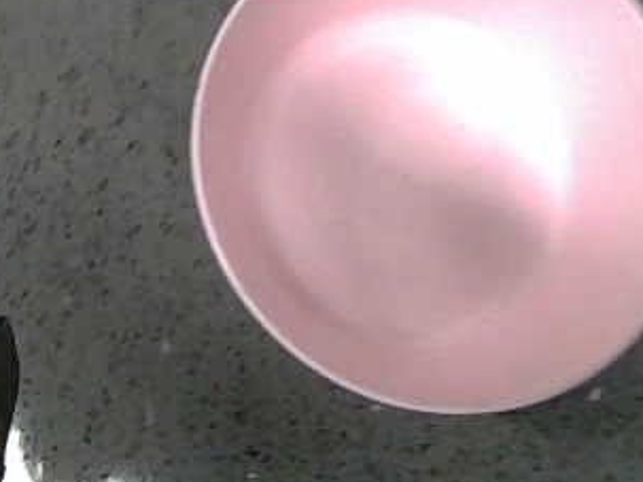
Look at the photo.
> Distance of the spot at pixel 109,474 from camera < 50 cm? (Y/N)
Y
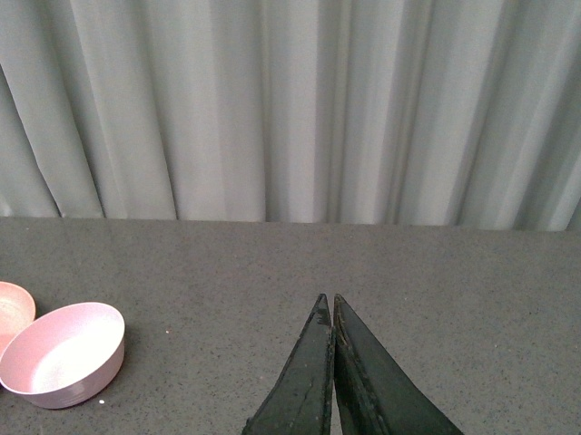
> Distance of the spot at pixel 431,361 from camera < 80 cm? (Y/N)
Y
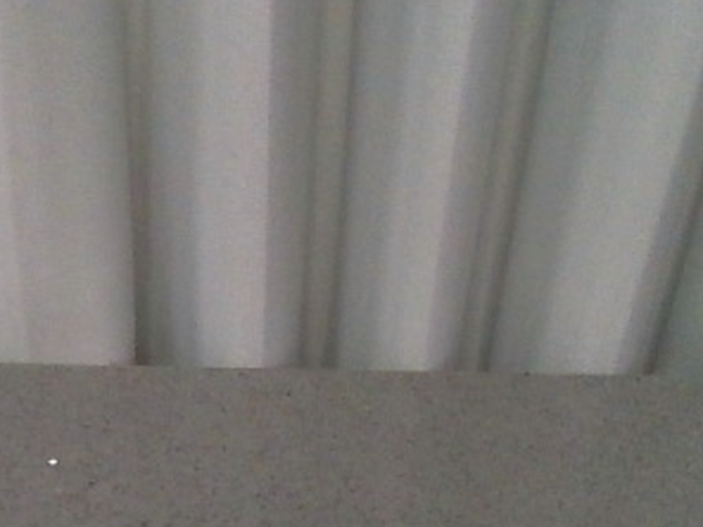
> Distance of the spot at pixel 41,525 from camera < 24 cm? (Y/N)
N
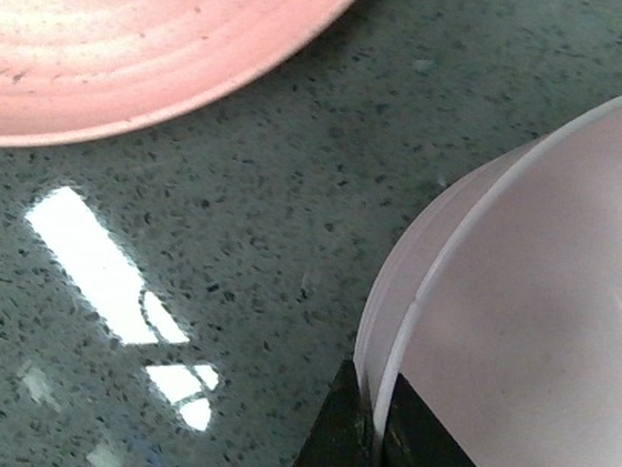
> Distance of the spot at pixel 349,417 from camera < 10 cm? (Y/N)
Y
